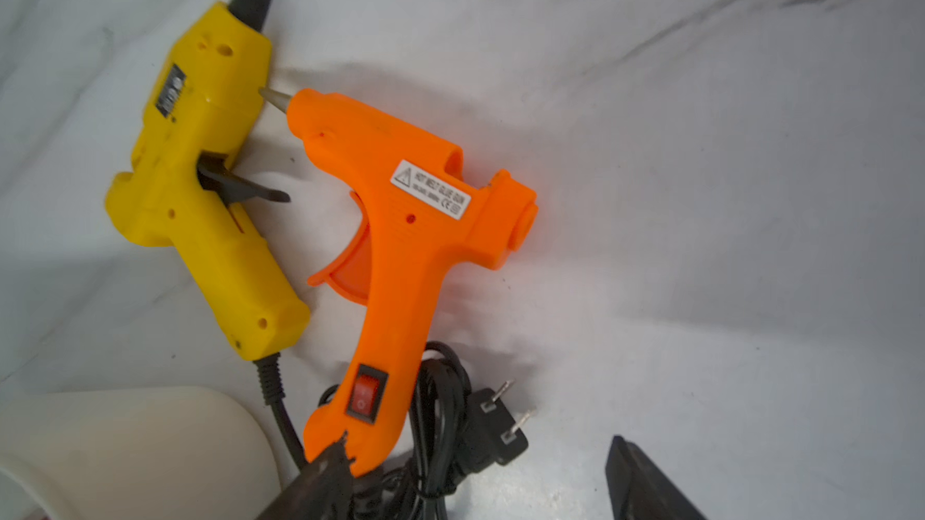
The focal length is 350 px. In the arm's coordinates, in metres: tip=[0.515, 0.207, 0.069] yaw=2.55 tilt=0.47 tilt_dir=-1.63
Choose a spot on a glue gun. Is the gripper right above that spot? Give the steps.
Glue gun: at (438, 223)
Going straight down, the gripper lands at: (513, 389)
Error right in the image ~ -0.020 m
Error up in the image ~ 0.062 m
Image right, in the arm's axes = (cos(yaw), sin(yaw)) = (cos(2.55), sin(2.55)) = (-0.830, 0.558)
Image up, in the arm's axes = (-sin(yaw), cos(yaw)) = (-0.558, -0.830)
Move = error right * image right + error up * image up = -0.020 * (-0.830, 0.558) + 0.062 * (-0.558, -0.830) = (-0.018, -0.063) m
New position = tip + move = (0.515, 0.207) + (-0.018, -0.063) = (0.497, 0.144) m
Distance to move = sqrt((-0.018)**2 + (-0.063)**2) = 0.066 m
Lined up (within 0.02 m)? 0.066 >= 0.02, so no
